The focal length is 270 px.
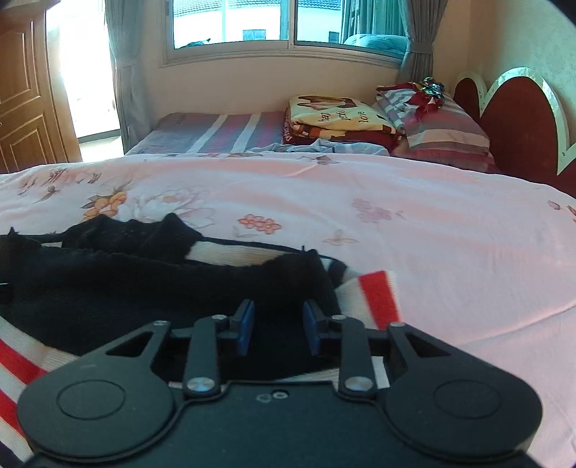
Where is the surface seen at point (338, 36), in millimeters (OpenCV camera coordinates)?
(559, -2099, 2064)

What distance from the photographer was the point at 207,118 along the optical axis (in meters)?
1.46

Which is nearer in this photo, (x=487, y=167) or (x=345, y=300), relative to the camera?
(x=345, y=300)

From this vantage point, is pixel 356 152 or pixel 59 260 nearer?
pixel 59 260

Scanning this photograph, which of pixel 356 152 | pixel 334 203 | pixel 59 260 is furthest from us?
pixel 356 152

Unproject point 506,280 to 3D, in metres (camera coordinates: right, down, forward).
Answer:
(0.214, 0.034, 0.188)

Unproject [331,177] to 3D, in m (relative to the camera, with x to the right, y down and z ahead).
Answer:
(0.058, -0.080, 0.308)

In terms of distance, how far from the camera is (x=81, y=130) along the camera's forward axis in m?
2.53

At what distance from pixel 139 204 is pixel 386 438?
0.30 metres

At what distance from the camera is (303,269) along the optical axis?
0.17 m

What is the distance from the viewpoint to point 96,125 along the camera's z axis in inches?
103.49

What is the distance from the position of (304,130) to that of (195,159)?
82.4 cm

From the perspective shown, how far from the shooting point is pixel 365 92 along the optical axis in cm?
146.0

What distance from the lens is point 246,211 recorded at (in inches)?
10.22

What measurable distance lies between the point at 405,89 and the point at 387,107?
164mm

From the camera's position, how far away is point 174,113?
60.86 inches

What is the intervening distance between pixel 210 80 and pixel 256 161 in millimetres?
1509

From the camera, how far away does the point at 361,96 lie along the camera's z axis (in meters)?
1.48

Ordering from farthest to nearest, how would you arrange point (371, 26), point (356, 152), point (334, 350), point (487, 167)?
1. point (371, 26)
2. point (487, 167)
3. point (356, 152)
4. point (334, 350)

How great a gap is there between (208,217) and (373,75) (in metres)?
1.69

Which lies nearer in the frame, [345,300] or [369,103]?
[345,300]

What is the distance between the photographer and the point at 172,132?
1.29 metres
